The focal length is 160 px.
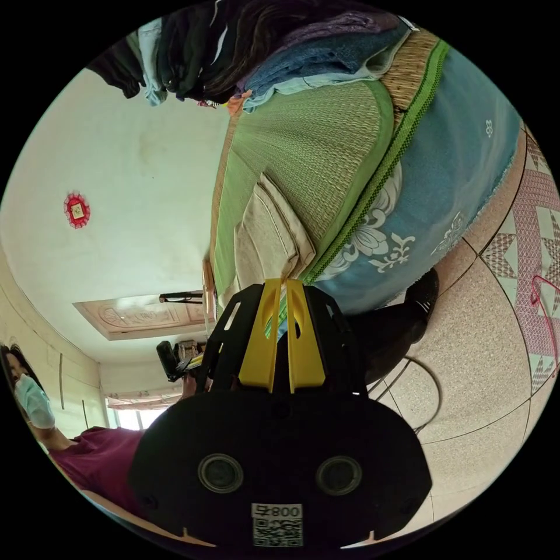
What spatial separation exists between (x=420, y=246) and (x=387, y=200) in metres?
0.097

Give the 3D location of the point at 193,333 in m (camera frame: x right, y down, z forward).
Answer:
(-1.601, 0.866, 2.642)

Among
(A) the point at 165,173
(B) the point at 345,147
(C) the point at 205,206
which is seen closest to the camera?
(B) the point at 345,147

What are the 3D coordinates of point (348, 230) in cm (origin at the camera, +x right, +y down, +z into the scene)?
(7.5, -6.2, 17.2)

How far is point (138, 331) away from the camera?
7.177 feet

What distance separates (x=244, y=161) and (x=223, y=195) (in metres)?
0.429

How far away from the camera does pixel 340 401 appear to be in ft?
0.153

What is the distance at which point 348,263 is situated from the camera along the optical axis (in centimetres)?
20.4

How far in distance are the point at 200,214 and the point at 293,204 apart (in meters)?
1.269

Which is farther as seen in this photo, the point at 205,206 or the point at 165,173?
the point at 205,206

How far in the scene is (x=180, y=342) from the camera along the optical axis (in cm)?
265.0

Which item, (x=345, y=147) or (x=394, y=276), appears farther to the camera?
(x=394, y=276)

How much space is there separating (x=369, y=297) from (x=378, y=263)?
0.385 ft

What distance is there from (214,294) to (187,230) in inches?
24.22

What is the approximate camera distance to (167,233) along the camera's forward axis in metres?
1.185

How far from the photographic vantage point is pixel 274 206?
0.269m

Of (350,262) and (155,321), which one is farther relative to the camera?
(155,321)

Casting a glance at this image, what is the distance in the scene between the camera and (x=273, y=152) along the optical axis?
0.935ft

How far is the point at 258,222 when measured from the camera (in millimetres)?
339

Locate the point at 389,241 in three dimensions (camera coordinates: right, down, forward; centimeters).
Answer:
(12.8, -5.3, 16.9)

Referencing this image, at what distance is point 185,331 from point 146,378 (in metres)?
1.858

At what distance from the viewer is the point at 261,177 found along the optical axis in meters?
0.316

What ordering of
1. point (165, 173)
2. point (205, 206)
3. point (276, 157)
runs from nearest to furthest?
point (276, 157)
point (165, 173)
point (205, 206)
